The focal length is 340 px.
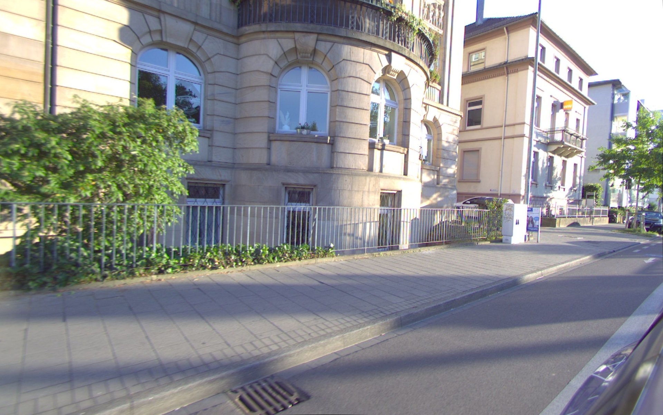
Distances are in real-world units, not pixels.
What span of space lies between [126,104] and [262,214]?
4769 millimetres

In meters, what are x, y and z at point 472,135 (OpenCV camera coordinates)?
(10.34, -4.66, 24.40)

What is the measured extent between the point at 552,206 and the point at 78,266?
28.6 m

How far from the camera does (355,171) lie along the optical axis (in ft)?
30.5

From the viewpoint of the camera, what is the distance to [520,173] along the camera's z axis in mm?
21794

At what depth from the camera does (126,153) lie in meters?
4.84

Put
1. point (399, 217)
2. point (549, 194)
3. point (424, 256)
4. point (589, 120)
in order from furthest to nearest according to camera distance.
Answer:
1. point (589, 120)
2. point (549, 194)
3. point (399, 217)
4. point (424, 256)

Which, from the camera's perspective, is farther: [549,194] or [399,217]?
[549,194]

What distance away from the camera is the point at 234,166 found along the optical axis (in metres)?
9.49

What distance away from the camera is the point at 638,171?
19.3 metres

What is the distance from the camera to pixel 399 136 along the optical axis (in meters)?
10.7

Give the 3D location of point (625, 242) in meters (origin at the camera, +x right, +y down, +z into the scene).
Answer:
(11.90, 1.51, 13.68)

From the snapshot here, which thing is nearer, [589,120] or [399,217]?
[399,217]

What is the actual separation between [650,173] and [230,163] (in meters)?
22.7

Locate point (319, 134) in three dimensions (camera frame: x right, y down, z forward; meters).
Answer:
(-0.21, -1.74, 9.01)

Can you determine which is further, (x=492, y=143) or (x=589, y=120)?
(x=589, y=120)

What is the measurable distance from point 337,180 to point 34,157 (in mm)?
6259

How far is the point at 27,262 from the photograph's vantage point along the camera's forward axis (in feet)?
13.8

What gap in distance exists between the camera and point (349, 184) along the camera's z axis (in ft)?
30.3

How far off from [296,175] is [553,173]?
23760mm

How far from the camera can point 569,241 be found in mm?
12992

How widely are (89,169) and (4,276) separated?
1654mm

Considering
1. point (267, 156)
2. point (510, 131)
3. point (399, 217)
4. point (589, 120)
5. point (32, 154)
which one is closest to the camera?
point (32, 154)
